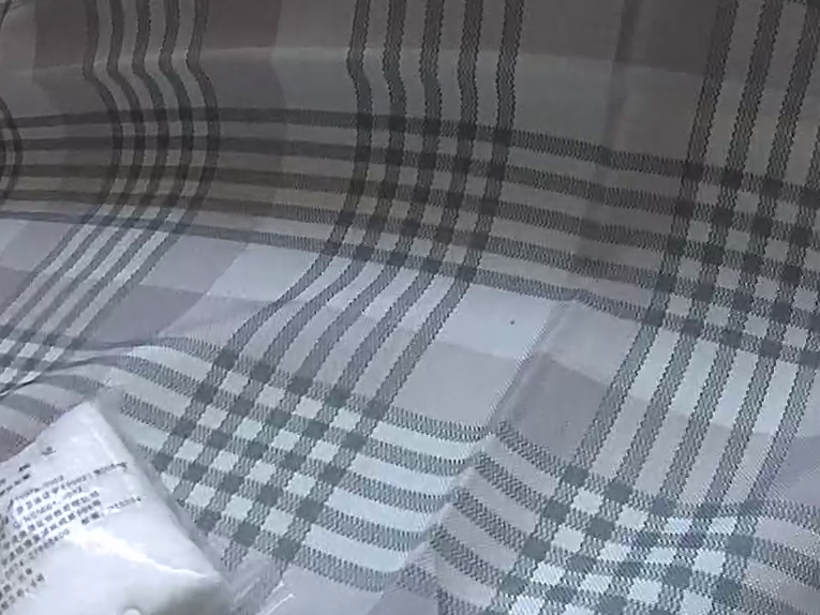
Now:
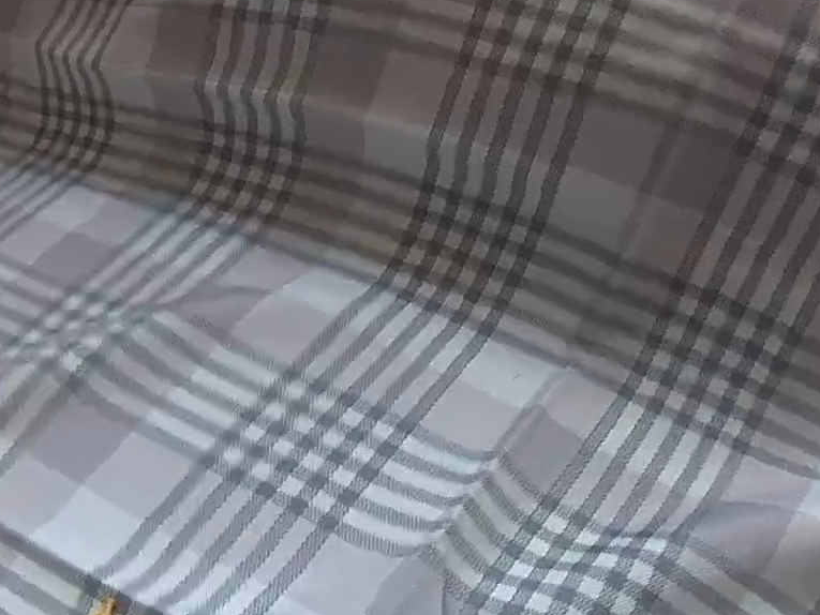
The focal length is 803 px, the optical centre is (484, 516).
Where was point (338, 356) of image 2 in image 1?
[281, 332]
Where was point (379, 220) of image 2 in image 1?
[318, 173]
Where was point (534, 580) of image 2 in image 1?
[567, 587]
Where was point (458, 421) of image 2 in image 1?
[441, 392]
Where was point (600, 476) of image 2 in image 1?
[636, 429]
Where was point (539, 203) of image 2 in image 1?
[498, 106]
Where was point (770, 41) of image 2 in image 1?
out of view
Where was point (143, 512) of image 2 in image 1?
hidden
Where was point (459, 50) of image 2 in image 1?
out of view
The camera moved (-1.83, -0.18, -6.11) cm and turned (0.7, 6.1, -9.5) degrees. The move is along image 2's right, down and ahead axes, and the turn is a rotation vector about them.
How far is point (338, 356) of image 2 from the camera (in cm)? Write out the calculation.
Same point in image 1: (281, 332)
Lens distortion: too large to triangulate
Estimated depth ≈ 26.4 cm
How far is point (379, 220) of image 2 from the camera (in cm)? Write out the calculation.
Same point in image 1: (318, 173)
Lens distortion: too large to triangulate
Estimated depth ≈ 28.5 cm
